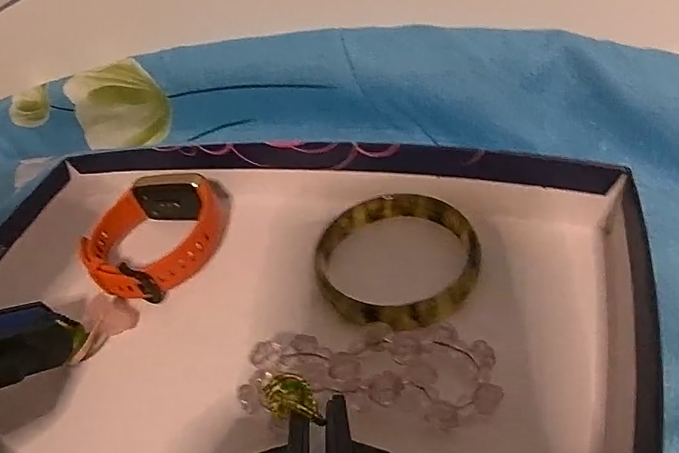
How far is the orange watch @ (x=181, y=194) from me, looking through this camera (cm)? Tell me briefly.
Roughly 21.0 centimetres from the viewpoint.
Is the breadth of the orange watch @ (x=181, y=194) smaller than 10 centimetres? Write 1 for yes and 0 for no.
1
